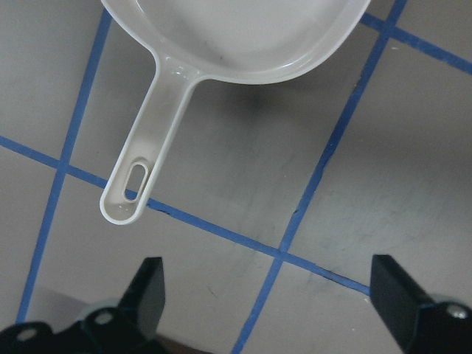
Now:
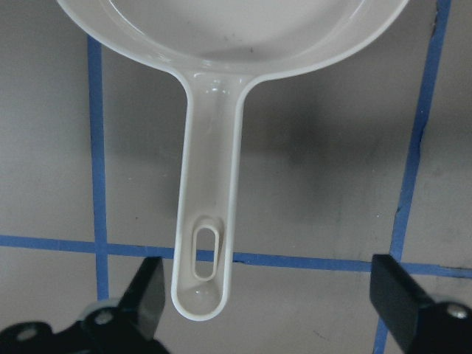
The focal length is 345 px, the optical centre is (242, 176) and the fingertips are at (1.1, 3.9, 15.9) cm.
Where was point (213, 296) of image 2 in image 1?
[130, 213]
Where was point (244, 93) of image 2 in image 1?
[196, 82]
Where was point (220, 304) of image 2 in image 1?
[132, 216]
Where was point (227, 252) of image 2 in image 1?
[149, 184]
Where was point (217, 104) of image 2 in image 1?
[177, 84]
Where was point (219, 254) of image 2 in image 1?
[144, 187]
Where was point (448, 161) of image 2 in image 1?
[341, 187]
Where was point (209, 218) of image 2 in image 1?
[145, 160]
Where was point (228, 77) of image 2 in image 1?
[190, 68]
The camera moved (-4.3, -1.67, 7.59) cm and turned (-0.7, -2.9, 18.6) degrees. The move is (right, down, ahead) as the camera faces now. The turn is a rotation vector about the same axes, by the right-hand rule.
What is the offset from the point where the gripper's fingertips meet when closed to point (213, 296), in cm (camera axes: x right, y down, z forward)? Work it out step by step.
In image 1: (130, 213)
Lens distortion: small
Without the rotation = (130, 213) rotated by (0.7, 2.9, -18.6) degrees = (165, 239)
Parallax in y = 239 − 296 = -57 px
Pixels from centre = 239 − 176 = 63 px
Depth = (focal length × move down − pixels from centre × move ahead) ÷ parallax = (345 × (-1.67) − 63 × 7.59) ÷ (-57) = (-576.15 − 478.17) ÷ (-57) = -1054.32 ÷ (-57) = 18.5 cm
Right of the camera = (x − centre x) × depth ÷ focal length = (213 − 242) × 18.5 ÷ 345 = -1.6 cm
Down from the camera = (y − centre y) × depth ÷ focal length = (296 − 176) × 18.5 ÷ 345 = 6.4 cm
Offset = (right, down, depth) − fingertips = (-1.6, 6.4, 18.5) − (1.1, 3.9, 15.9) = (-2.7, 2.5, 2.6) cm
Between the fingers? no
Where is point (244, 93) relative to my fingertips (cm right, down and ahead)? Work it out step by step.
In image 1: (196, 82)
Lens distortion: small
Without the rotation = (196, 82) rotated by (0.7, 2.9, -18.6) degrees = (185, 95)
Parallax in x = 185 − 244 = -59 px
Pixels from centre = 185 − 242 = -57 px
Depth = (focal length × move right − pixels from centre × move ahead) ÷ parallax = (345 × (-4.3) − (-57) × 7.59) ÷ (-59) = (-1483.5 − (-432.63)) ÷ (-59) = -1050.87 ÷ (-59) = 17.8 cm
Right of the camera = (x − centre x) × depth ÷ focal length = (244 − 242) × 17.8 ÷ 345 = 0.1 cm
Down from the camera = (y − centre y) × depth ÷ focal length = (93 − 176) × 17.8 ÷ 345 = -4.3 cm
Offset = (right, down, depth) − fingertips = (0.1, -4.3, 17.8) − (1.1, 3.9, 15.9) = (-1.0, -8.2, 1.9) cm
Between the fingers? no
